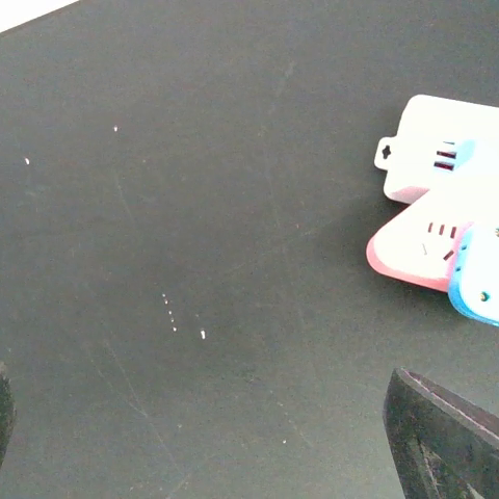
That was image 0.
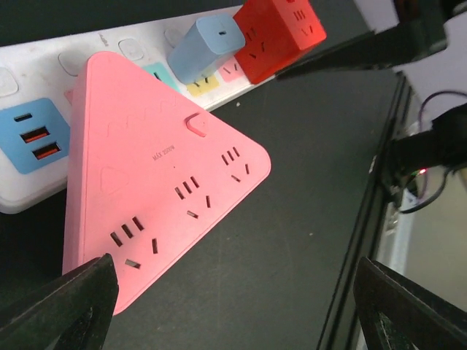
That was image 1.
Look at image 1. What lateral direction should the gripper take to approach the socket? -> left
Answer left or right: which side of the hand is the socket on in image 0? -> right
